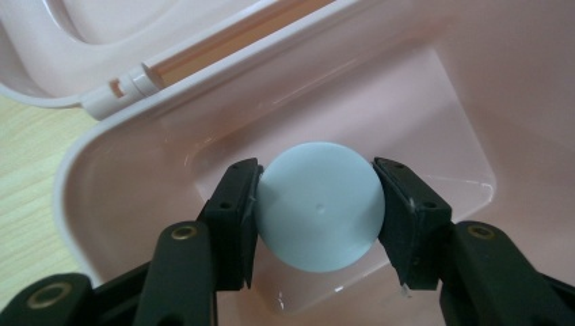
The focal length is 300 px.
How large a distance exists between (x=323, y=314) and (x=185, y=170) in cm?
14.4

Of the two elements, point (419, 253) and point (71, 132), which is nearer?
point (419, 253)

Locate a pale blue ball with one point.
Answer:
(319, 207)

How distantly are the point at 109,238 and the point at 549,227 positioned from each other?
24.0 centimetres

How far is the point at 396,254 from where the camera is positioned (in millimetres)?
84

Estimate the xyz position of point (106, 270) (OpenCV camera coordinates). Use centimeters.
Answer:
(-5.6, 3.3, 9.1)

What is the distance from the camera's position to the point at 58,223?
84mm

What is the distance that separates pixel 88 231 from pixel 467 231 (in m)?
0.107

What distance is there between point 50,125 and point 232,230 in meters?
0.196

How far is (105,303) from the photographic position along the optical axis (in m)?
0.062

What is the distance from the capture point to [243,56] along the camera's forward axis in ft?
0.282

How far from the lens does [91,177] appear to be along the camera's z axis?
9.5 centimetres

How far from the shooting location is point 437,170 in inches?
8.83

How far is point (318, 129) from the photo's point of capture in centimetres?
21.4

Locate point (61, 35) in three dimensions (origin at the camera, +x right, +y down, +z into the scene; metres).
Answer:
(-0.078, -0.044, 0.101)

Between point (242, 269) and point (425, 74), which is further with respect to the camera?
point (425, 74)

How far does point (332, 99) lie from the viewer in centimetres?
21.3
